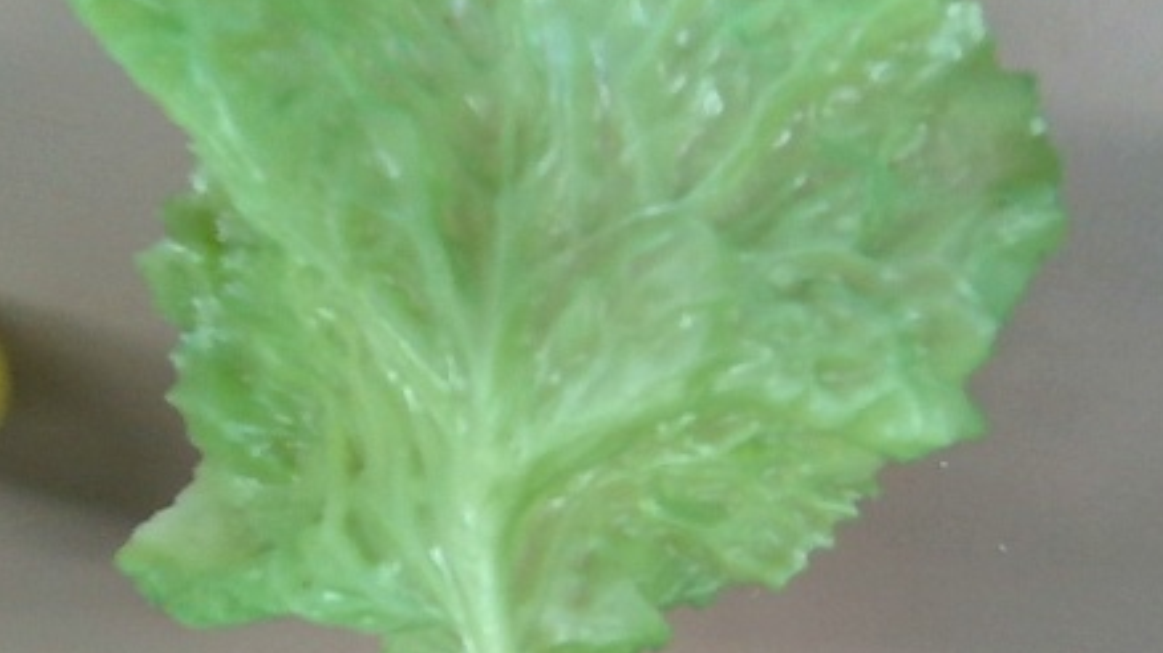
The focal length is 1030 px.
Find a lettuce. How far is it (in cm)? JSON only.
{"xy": [617, 216], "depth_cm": 10.8}
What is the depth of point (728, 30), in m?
0.102
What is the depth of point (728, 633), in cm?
27.8
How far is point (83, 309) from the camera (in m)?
0.239
